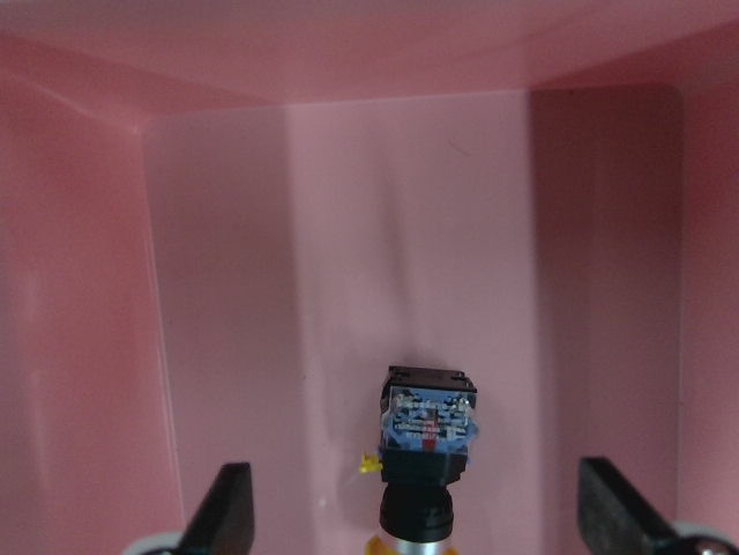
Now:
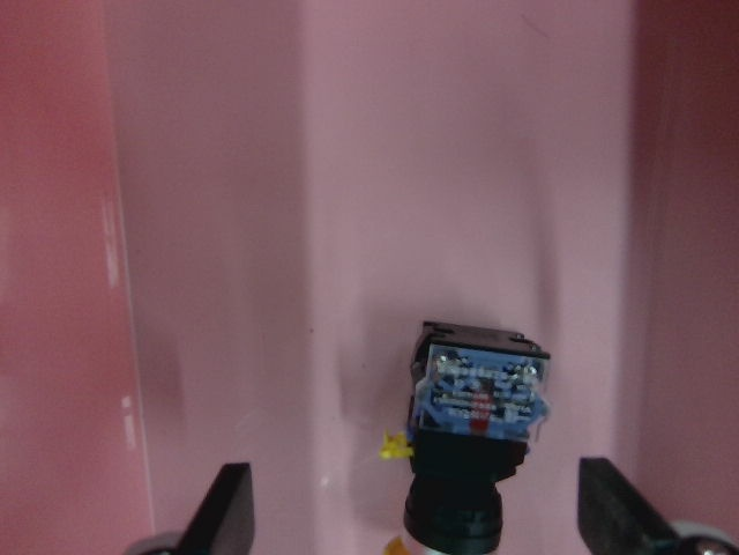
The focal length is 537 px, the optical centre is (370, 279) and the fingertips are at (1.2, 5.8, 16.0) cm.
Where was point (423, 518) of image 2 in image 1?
[392, 516]
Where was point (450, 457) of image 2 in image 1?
[409, 468]
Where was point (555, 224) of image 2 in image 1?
[483, 290]
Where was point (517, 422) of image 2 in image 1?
[456, 440]
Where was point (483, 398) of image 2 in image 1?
[430, 423]
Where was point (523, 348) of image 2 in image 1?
[459, 385]
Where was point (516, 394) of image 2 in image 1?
[454, 420]
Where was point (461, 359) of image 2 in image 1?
[413, 395]
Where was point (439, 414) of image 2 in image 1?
[399, 437]
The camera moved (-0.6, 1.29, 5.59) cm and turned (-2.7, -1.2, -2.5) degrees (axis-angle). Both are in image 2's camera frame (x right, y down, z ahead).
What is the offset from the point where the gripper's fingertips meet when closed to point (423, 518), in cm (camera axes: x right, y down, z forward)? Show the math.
Same point in image 1: (392, 516)
Lens distortion: small
With the camera's turn undone = (392, 516) rotated by (2.7, 1.2, 2.5) degrees = (393, 488)
Shift in x = 393 − 423 = -30 px
Pixels from centre = 393 − 370 = 23 px
Depth = (focal length × move right − pixels from centre × move ahead) / shift = (537 × (-0.6) − 23 × 5.59) / (-30) = (-322.2 − 128.57) / (-30) = -450.77 / (-30) = 15.0 cm
Right of the camera = (x − centre x) × depth / focal length = (423 − 370) × 15.0 / 537 = 1.5 cm
Down from the camera = (y − centre y) × depth / focal length = (518 − 279) × 15.0 / 537 = 6.7 cm
Offset = (right, down, depth) − fingertips = (1.5, 6.7, 15.0) − (1.2, 5.8, 16.0) = (0.3, 0.9, -1.0) cm
Between the fingers? yes
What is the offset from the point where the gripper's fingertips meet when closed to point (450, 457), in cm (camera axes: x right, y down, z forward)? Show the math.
Same point in image 1: (409, 468)
Lens distortion: small
With the camera's turn undone = (409, 468) rotated by (2.7, 1.2, 2.5) degrees = (412, 442)
Shift in x = 412 − 450 = -38 px
Pixels from centre = 412 − 370 = 42 px
Depth = (focal length × move right − pixels from centre × move ahead) / shift = (537 × (-0.6) − 42 × 5.59) / (-38) = (-322.2 − 234.78) / (-38) = -556.98 / (-38) = 14.7 cm
Right of the camera = (x − centre x) × depth / focal length = (450 − 370) × 14.7 / 537 = 2.2 cm
Down from the camera = (y − centre y) × depth / focal length = (457 − 279) × 14.7 / 537 = 4.9 cm
Offset = (right, down, depth) − fingertips = (2.2, 4.9, 14.7) − (1.2, 5.8, 16.0) = (1.0, -0.9, -1.3) cm
Between the fingers? maybe
